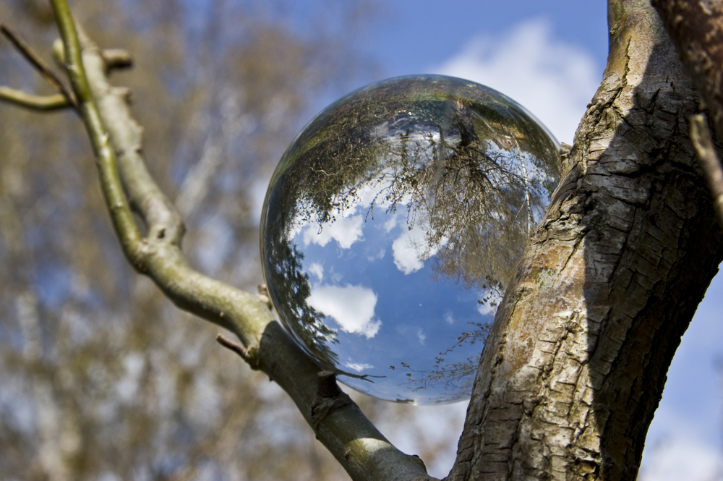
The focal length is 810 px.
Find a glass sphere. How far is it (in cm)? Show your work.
Position in the image: (405, 231)
Opposite edges: (342, 382), (466, 81)
Size in pixels = √((466 - 342)² + (382 - 81)²) = 326 px
Actual size ≈ 9.8 cm
Depth = focal length · actual size / size in pixels = 810 · 9.8 / 326 = 24.3 cm
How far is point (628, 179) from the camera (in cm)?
21.3
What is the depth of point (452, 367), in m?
0.257
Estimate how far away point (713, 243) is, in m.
0.211
